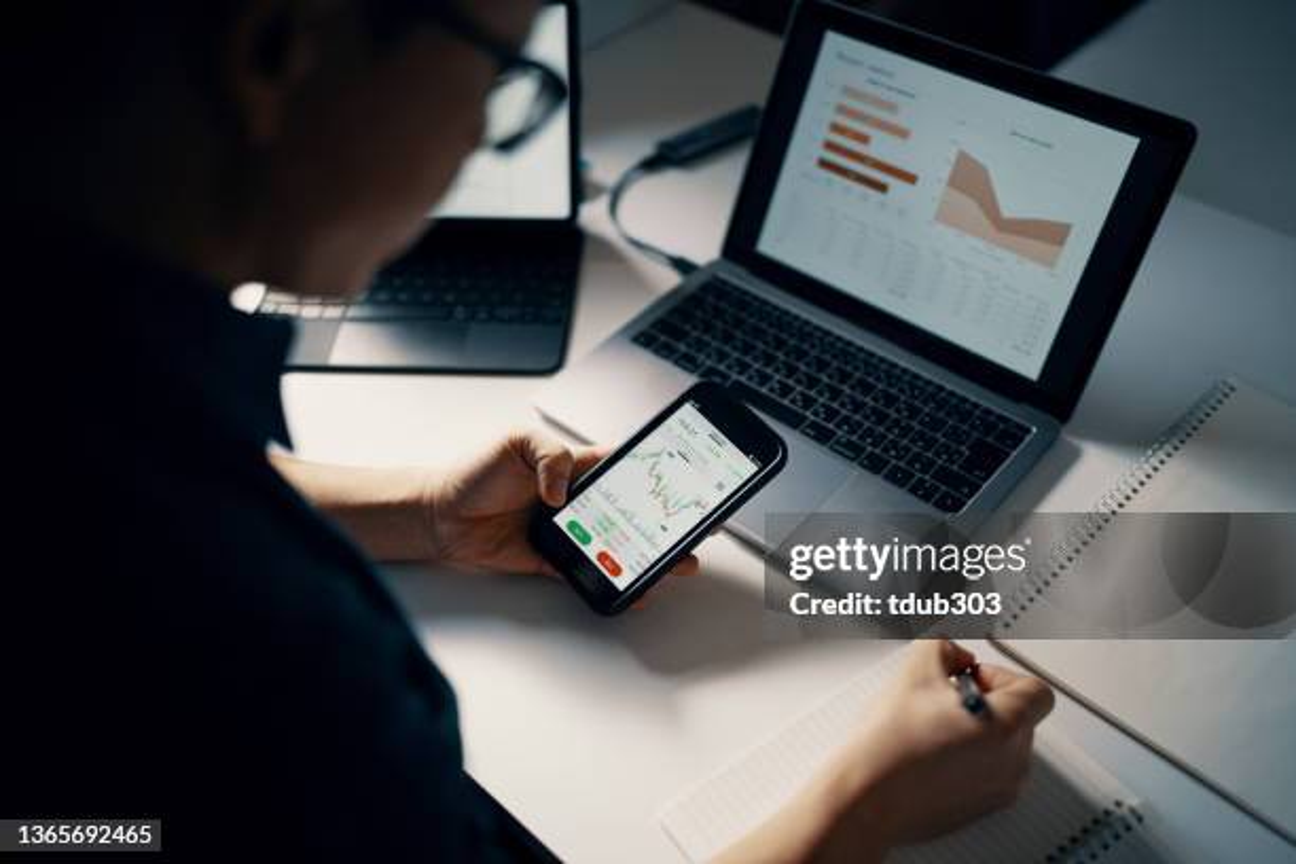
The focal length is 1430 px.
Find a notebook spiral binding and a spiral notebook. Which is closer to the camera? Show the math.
Notebook spiral binding: at (1114, 502), depth ~ 87.9 cm
Spiral notebook: at (1184, 676), depth ~ 79.5 cm
Comparison: 79.5 < 87.9
Answer: spiral notebook
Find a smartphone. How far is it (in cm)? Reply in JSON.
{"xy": [657, 496], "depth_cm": 84.5}
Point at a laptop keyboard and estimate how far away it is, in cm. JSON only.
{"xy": [837, 394], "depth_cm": 92.7}
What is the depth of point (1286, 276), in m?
1.038
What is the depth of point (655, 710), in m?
0.793
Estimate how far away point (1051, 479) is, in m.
0.897
